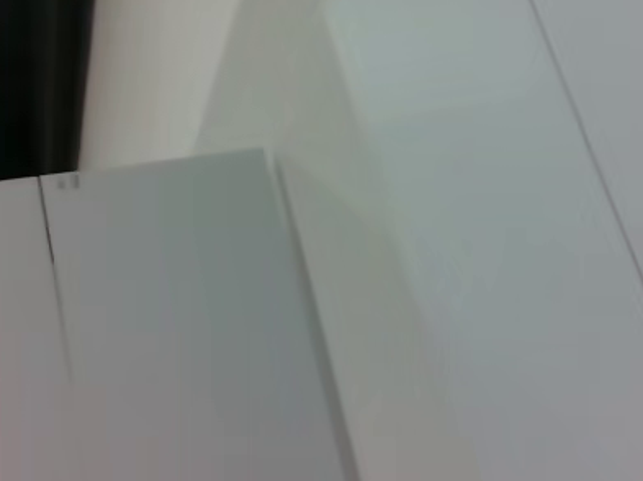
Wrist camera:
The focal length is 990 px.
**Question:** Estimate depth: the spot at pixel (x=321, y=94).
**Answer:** 1.29 m

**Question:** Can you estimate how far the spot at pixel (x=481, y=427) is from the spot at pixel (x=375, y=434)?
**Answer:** 0.30 m

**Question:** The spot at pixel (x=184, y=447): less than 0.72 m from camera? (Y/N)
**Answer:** N

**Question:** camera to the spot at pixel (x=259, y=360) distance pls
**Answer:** 1.46 m

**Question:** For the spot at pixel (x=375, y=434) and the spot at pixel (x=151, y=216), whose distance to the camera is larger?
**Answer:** the spot at pixel (x=151, y=216)

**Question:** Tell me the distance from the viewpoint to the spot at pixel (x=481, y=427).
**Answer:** 1.01 m

